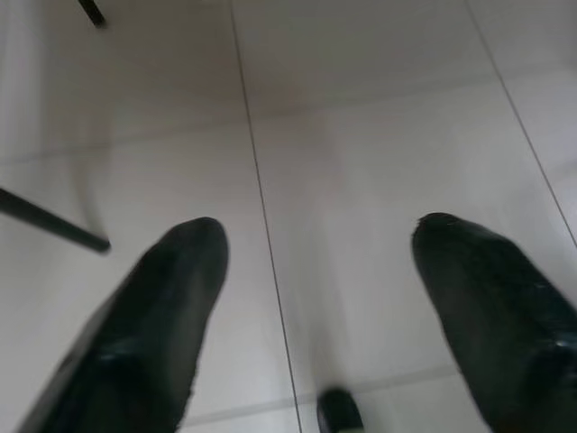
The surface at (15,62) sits 88.4 centimetres from the camera.
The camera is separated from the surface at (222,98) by 85.5 centimetres.
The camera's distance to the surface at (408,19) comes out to 90.9 centimetres.
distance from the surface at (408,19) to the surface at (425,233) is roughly 98.3 centimetres
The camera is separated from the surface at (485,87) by 85.5 centimetres.
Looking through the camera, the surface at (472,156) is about 81.0 centimetres away.
